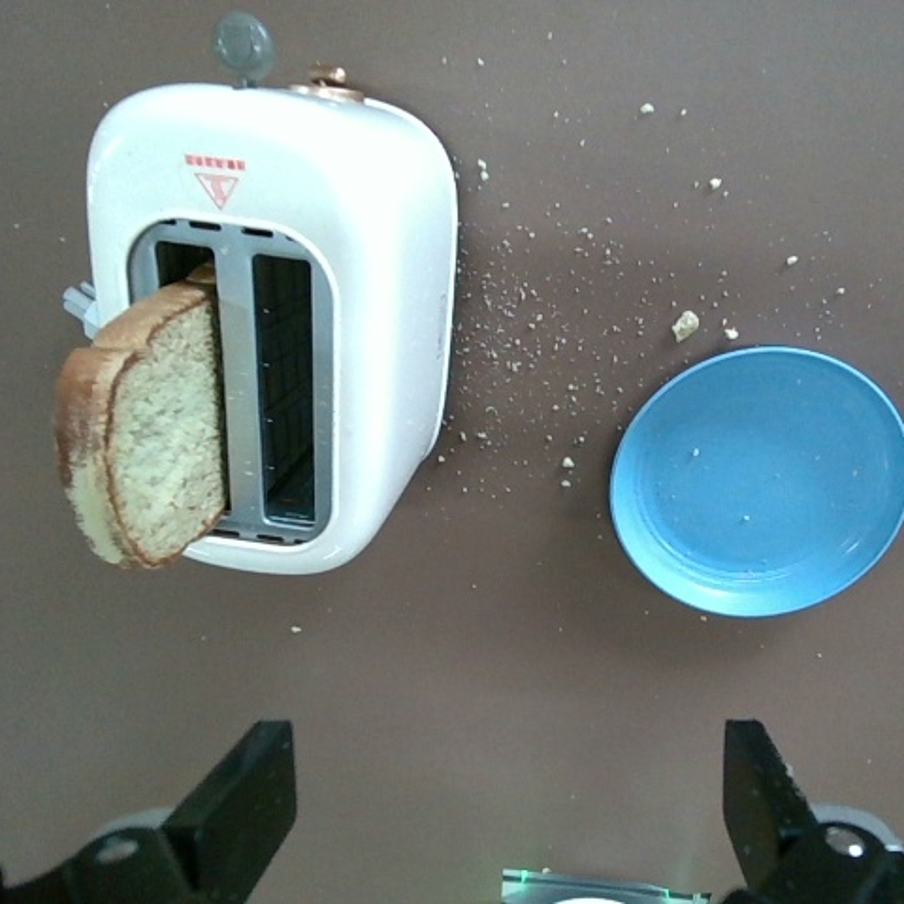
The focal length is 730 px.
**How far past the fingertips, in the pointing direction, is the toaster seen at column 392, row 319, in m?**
Approx. 0.170 metres.

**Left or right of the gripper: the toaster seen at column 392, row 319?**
Left.

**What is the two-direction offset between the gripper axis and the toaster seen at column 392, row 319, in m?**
0.063 metres to the left; 0.110 metres up.

